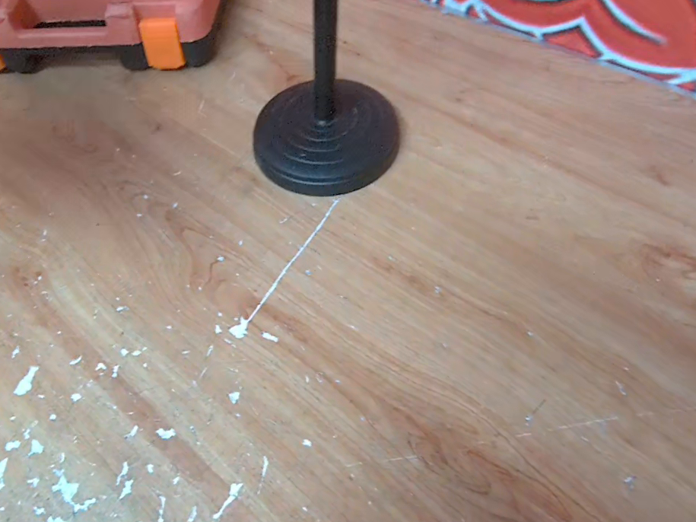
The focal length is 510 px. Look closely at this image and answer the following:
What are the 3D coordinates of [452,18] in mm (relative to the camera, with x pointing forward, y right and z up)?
(532, 90, 208)

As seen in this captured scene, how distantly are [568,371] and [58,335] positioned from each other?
317mm

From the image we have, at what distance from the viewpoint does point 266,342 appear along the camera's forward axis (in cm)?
31.8

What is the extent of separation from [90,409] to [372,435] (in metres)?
0.170

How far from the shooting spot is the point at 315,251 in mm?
364

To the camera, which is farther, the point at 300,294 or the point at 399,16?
the point at 399,16

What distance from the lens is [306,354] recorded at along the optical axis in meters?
0.314

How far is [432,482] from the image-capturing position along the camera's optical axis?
27.2cm

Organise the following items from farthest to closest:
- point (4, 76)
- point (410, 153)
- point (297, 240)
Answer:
point (4, 76) > point (410, 153) > point (297, 240)

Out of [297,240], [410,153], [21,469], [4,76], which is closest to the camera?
[21,469]

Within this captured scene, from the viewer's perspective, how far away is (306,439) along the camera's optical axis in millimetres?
281

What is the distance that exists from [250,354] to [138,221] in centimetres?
14.4

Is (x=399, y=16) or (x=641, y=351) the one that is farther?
(x=399, y=16)

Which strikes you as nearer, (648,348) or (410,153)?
(648,348)

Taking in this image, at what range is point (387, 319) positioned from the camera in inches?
13.04

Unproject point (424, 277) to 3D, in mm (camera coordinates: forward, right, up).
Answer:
(352, 47, -12)

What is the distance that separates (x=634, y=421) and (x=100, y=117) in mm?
453

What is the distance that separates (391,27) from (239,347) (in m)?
0.346

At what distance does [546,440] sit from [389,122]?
0.245 m

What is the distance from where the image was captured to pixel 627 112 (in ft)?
1.484

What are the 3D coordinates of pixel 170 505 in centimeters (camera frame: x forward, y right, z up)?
(25.4, -9.7, -12.4)

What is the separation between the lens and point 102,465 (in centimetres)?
26.3

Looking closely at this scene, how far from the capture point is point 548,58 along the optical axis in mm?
494
